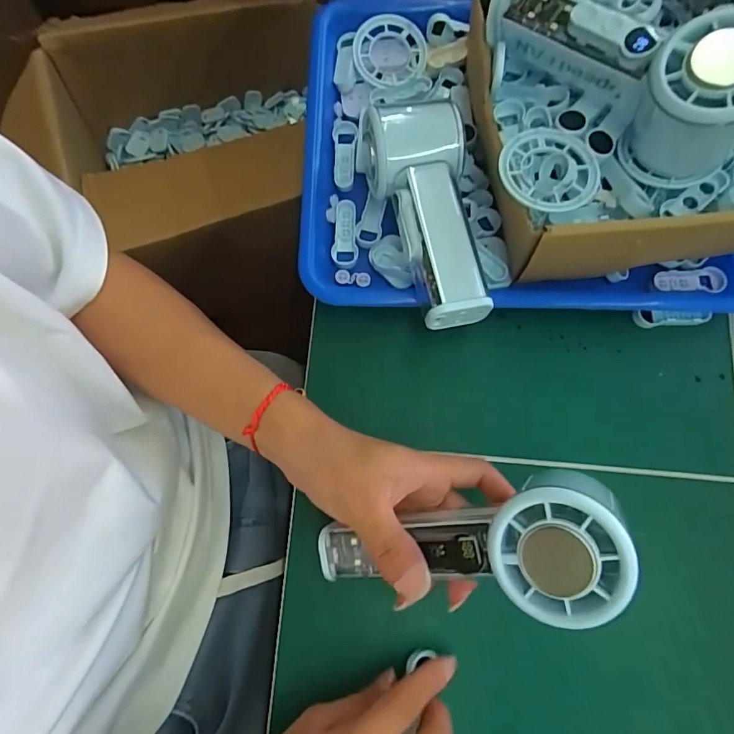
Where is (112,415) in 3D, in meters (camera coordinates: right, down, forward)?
(-0.166, 0.032, 0.301)

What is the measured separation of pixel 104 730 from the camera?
0.31 m

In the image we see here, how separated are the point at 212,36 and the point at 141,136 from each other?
19.3 cm

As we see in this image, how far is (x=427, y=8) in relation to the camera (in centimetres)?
36.0

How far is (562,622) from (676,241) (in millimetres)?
219

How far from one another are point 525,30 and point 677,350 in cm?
22.8

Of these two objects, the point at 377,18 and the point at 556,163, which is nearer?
the point at 556,163

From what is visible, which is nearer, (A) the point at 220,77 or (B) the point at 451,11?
(B) the point at 451,11

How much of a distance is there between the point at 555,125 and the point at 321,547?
28.1 centimetres

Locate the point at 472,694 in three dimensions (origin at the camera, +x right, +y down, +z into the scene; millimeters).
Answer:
(74, 231, 326)

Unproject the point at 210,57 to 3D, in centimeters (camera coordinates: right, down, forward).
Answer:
(-24.3, -48.0, 71.8)

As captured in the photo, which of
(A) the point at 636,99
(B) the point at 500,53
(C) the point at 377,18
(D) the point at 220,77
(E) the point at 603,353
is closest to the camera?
(A) the point at 636,99

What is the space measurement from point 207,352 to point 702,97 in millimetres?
287

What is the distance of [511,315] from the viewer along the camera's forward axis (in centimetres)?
32.6

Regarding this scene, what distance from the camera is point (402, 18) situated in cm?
35.8

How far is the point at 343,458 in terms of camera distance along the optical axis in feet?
0.79

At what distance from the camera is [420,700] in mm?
249

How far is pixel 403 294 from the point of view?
0.31 meters

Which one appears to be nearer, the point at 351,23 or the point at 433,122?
the point at 433,122

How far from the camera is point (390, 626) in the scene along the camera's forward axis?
30.6 centimetres

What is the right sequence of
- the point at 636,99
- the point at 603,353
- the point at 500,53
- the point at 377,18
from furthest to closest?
the point at 377,18
the point at 603,353
the point at 500,53
the point at 636,99

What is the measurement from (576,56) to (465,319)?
0.515 feet

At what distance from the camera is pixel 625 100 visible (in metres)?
0.26
